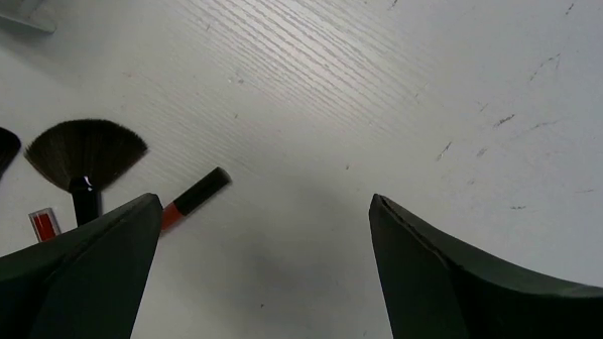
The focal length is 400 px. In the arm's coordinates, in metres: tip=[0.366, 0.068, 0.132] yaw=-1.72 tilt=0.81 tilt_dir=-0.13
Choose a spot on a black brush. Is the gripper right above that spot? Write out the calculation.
Black brush: at (81, 155)
Where the gripper would land: (277, 169)
Error right in the image ≈ -0.132 m
Error up in the image ≈ 0.009 m
Image right, in the arm's axes = (cos(yaw), sin(yaw)) = (cos(-1.72), sin(-1.72)) = (-0.149, -0.989)
Image up, in the arm's axes = (-sin(yaw), cos(yaw)) = (0.989, -0.149)
Move = error right · image right + error up · image up = -0.132 · (-0.149, -0.989) + 0.009 · (0.989, -0.149) = (0.029, 0.129) m
Goal = tip + move = (0.366, 0.068) + (0.029, 0.129) = (0.395, 0.197) m
Distance to move = √(0.029² + 0.129²) = 0.132 m
Lined up (within 0.02 m)? 0.132 ≥ 0.02, so no
